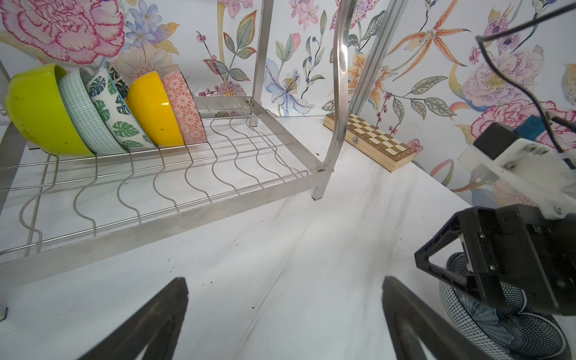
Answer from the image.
If the robot grabbed at the view's centre and missed the dish rack at (x=103, y=205), which way should the next attempt move, right or left?
=> Left.
If a hook dragged the dish rack at (x=103, y=205) horizontally until it reached the nearer side edge of the picture, would it move left or right?
=> Left.
